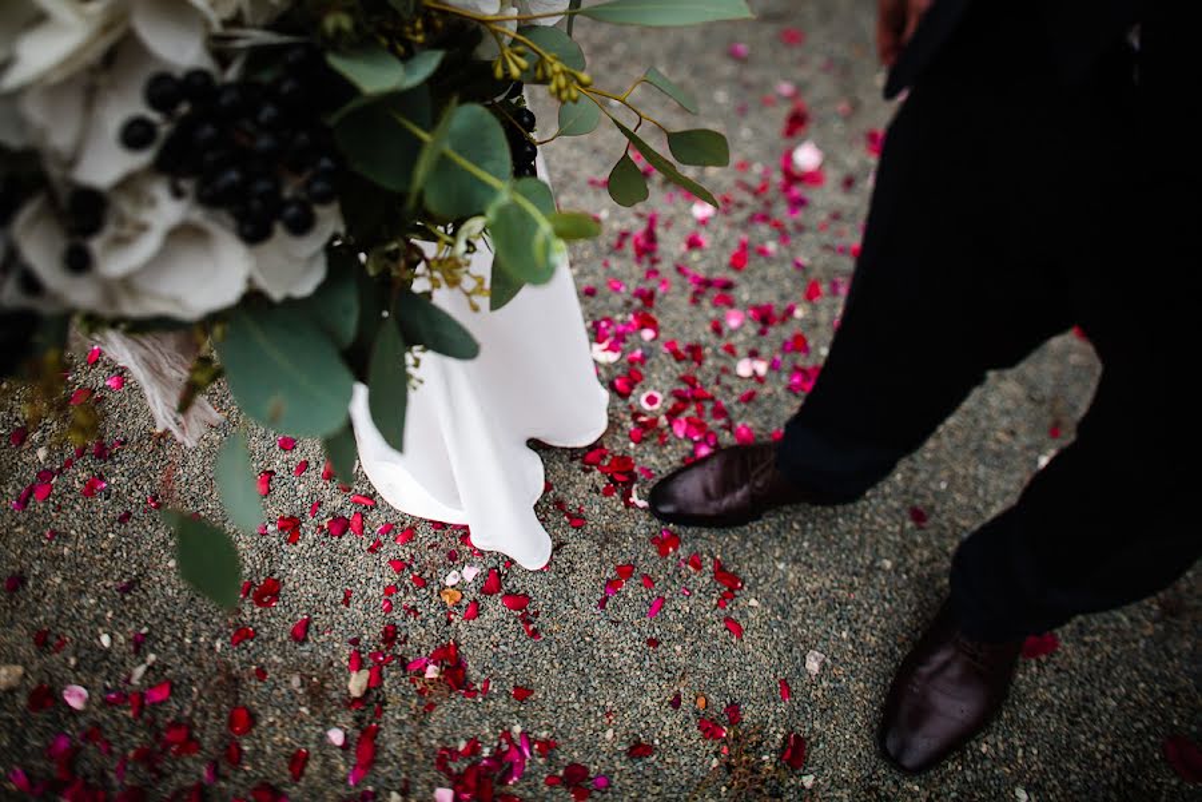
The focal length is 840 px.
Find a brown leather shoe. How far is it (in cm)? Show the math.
Pixel: (727, 488)
Endpoints: (648, 500), (834, 500)
Size in pixels = 834 - 648 = 186 px
Real size ≈ 23.4 cm
Distance from the camera = focal length × real size / size in pixels = 840 × 23.4 / 186 = 105.7 cm
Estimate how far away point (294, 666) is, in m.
0.928
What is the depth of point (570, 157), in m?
1.471
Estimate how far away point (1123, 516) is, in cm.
71.6
